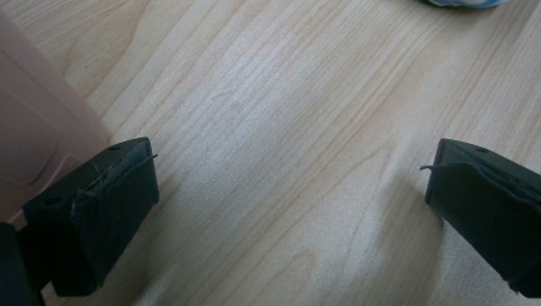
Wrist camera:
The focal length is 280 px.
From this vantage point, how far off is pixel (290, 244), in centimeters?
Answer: Around 9.1 centimeters.
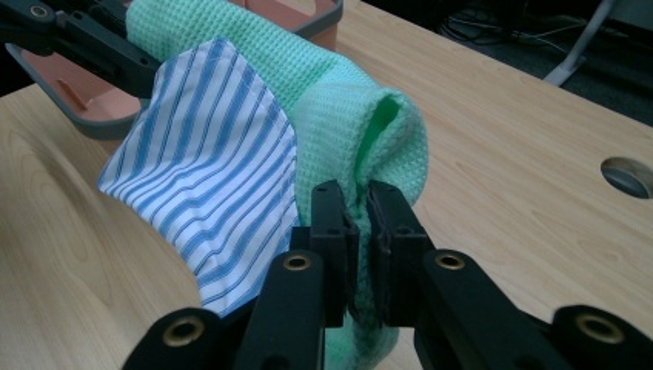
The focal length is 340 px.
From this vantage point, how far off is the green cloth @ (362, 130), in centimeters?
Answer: Around 9.7 centimeters.
